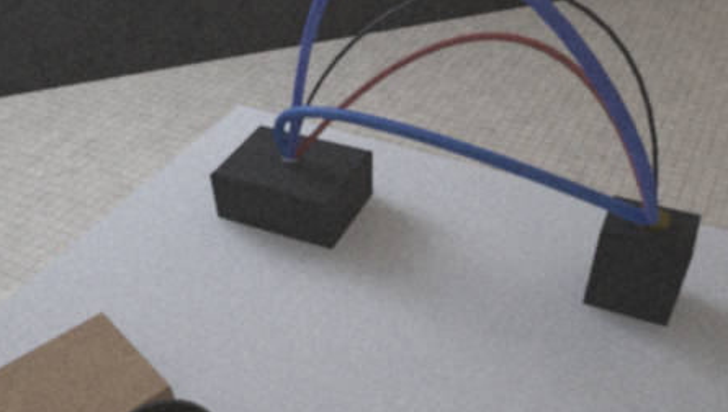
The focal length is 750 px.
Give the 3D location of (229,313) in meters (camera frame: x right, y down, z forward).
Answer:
(-0.116, 0.093, 0.645)

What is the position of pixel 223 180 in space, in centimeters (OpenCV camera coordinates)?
(-13.3, -2.3, 71.3)

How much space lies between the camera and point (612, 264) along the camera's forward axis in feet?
1.981

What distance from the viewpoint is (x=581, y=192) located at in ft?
1.842

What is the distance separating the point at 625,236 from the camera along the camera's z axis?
0.586 m

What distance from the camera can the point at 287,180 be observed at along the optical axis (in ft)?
2.306

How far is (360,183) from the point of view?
732 mm

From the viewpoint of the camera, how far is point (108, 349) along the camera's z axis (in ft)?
1.874

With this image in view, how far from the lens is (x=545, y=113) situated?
2516 millimetres

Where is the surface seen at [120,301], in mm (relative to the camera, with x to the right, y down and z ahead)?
(-216, 85, 660)

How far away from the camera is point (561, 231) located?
72.1 cm

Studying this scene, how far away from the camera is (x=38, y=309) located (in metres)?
0.654
